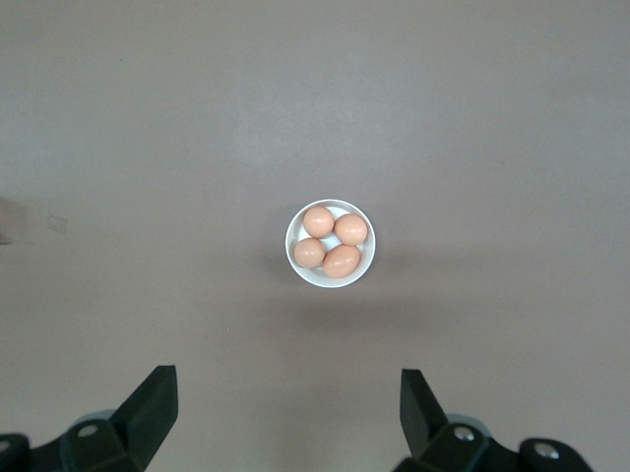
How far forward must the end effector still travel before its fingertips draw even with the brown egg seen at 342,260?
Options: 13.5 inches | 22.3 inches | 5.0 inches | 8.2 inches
13.5 inches
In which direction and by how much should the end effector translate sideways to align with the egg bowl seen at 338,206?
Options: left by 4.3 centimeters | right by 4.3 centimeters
right by 4.3 centimeters
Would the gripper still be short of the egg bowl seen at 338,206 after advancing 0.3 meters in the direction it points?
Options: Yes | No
Yes
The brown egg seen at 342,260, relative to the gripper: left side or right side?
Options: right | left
right
